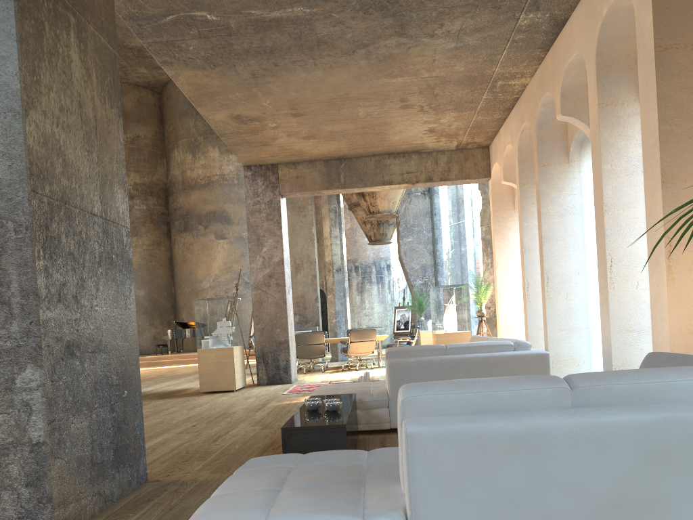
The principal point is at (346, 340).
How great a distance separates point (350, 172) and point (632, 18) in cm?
570

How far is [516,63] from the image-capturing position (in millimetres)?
6894

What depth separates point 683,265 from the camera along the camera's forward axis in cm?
428

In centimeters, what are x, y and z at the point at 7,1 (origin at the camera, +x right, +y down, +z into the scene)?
(-154, -155, 271)

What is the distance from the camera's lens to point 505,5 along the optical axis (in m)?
5.60

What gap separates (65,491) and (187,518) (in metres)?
0.59

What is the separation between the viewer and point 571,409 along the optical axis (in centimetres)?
175

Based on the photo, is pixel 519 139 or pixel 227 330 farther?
pixel 227 330

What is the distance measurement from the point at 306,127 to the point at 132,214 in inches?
712

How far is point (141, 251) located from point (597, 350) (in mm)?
21383

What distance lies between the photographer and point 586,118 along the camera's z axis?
20.9ft

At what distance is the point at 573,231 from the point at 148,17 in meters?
5.24

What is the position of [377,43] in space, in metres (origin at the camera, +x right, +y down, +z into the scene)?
(0.33, -3.09, 6.20)

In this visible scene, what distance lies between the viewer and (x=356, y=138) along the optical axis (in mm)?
9261

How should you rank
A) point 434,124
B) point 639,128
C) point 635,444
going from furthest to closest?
point 434,124
point 639,128
point 635,444

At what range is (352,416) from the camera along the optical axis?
13.5ft

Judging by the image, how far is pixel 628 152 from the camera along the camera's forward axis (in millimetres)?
5341

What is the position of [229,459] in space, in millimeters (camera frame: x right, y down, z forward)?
(-859, 875, 4378)

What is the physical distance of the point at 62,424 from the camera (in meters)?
2.89

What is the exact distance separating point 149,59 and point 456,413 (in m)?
24.7

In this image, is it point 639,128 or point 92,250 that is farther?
point 639,128

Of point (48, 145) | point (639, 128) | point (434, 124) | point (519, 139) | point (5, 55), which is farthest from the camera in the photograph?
point (434, 124)

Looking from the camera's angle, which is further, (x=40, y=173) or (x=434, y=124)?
(x=434, y=124)
